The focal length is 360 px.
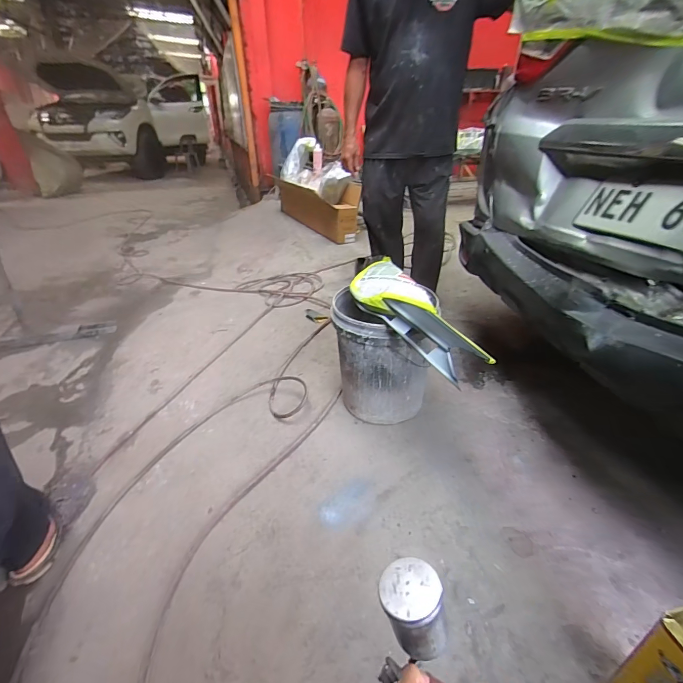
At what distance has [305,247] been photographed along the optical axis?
260.3 cm

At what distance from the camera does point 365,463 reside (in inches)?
40.11

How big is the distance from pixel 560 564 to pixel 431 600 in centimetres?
56.0

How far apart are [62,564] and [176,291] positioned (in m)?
1.76

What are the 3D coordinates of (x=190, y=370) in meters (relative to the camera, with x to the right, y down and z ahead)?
(-0.617, 0.119, 1.497)

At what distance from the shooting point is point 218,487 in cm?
101.2

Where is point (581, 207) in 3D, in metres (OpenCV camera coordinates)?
(0.584, -0.326, 0.889)

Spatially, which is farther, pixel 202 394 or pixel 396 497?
pixel 202 394

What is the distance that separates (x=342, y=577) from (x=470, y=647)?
272 mm

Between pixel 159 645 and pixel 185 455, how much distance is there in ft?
1.61

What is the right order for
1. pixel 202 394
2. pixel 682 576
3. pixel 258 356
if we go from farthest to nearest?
pixel 258 356, pixel 202 394, pixel 682 576

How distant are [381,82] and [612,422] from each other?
4.342 feet

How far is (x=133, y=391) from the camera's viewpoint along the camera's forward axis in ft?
4.71

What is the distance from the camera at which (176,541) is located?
888 millimetres

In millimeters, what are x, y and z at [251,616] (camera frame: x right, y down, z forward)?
(-184, 564, 747)

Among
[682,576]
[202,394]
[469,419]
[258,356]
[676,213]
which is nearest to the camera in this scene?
[676,213]

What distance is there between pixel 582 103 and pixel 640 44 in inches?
5.47

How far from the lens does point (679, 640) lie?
487 mm

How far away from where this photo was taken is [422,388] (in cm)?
106.9

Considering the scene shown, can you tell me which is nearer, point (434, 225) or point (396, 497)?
point (396, 497)

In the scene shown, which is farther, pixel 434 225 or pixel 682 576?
pixel 434 225

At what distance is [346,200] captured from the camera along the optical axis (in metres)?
2.68

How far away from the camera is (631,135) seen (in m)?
0.78
